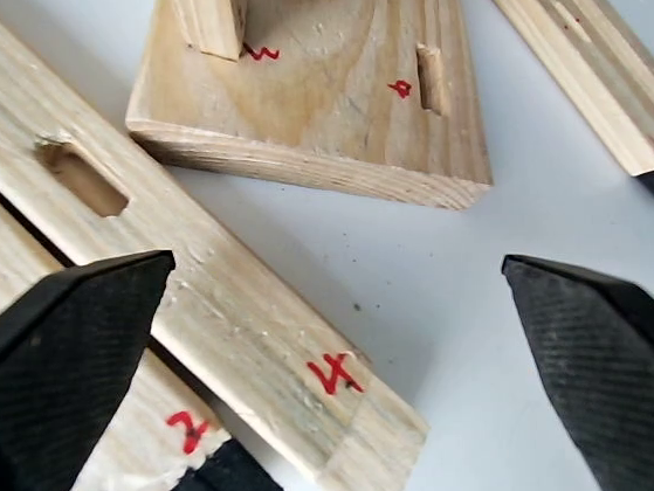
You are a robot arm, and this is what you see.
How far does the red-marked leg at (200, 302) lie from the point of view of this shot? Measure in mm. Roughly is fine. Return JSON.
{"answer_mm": 111}
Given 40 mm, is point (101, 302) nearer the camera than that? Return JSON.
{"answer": false}
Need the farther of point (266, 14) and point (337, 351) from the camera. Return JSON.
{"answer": "point (266, 14)"}
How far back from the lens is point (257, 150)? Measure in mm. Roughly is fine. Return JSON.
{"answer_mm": 132}
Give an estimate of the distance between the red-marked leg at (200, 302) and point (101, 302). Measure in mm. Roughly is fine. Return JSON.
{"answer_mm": 42}
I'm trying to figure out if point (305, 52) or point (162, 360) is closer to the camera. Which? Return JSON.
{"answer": "point (162, 360)"}
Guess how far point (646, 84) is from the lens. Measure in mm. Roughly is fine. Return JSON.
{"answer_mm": 240}
